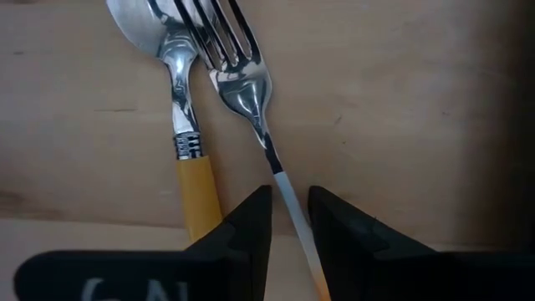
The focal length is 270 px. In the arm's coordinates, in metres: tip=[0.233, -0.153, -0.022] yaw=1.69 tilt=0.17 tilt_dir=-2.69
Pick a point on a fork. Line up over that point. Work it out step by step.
Fork: at (250, 92)
Where the gripper would land: (294, 200)
Gap right in the image ≈ -0.016 m
Gap up in the image ≈ 0.042 m
Image right, in the arm's axes = (cos(yaw), sin(yaw)) = (cos(1.69), sin(1.69)) = (-0.119, 0.993)
Image up, in the arm's axes = (-sin(yaw), cos(yaw)) = (-0.993, -0.119)
Move = gap right * image right + gap up * image up = -0.016 * (-0.119, 0.993) + 0.042 * (-0.993, -0.119) = (-0.040, -0.021) m
Target = tip + move = (0.233, -0.153) + (-0.040, -0.021) = (0.193, -0.174) m
Distance to move = sqrt((-0.040)^2 + (-0.021)^2) = 0.045 m
Lined up to begin with (within 0.02 m)? 0.045 >= 0.02, so no
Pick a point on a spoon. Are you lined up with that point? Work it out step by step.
Spoon: at (180, 92)
Where the gripper would land: (294, 200)
Gap right in the image ≈ -0.041 m
Gap up in the image ≈ 0.042 m
Image right, in the arm's axes = (cos(yaw), sin(yaw)) = (cos(1.69), sin(1.69)) = (-0.119, 0.993)
Image up, in the arm's axes = (-sin(yaw), cos(yaw)) = (-0.993, -0.119)
Move = gap right * image right + gap up * image up = -0.041 * (-0.119, 0.993) + 0.042 * (-0.993, -0.119) = (-0.037, -0.046) m
Target = tip + move = (0.233, -0.153) + (-0.037, -0.046) = (0.196, -0.199) m
Distance to move = sqrt((-0.037)^2 + (-0.046)^2) = 0.059 m
Lined up (within 0.02 m)? 0.059 >= 0.02, so no
